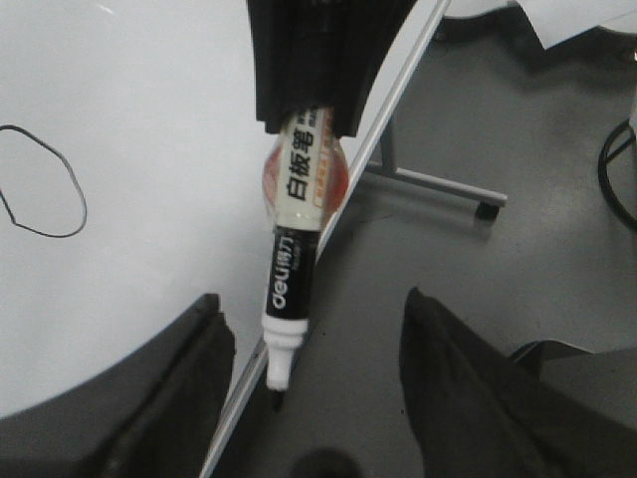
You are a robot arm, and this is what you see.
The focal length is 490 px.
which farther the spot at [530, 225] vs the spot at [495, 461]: the spot at [530, 225]
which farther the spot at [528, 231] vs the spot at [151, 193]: the spot at [528, 231]
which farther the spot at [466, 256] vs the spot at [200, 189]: the spot at [466, 256]
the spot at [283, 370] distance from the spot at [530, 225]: 1316 millimetres
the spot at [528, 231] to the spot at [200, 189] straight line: 1132 millimetres
